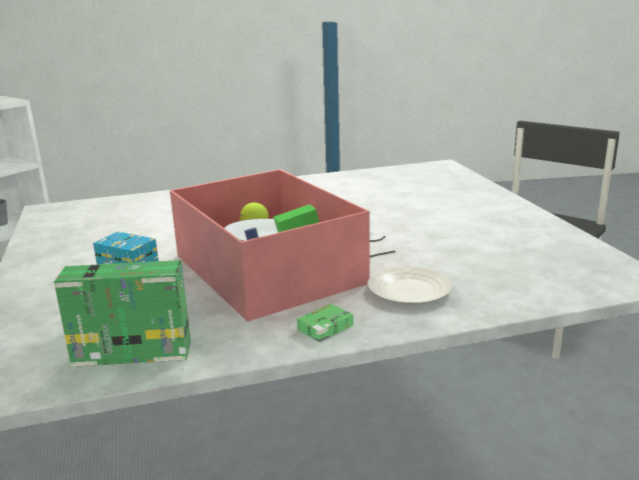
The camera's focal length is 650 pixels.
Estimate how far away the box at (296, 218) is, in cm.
144.3
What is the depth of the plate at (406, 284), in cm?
137.9
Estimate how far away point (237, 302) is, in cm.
131.9
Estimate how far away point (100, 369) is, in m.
1.149
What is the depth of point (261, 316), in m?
1.307
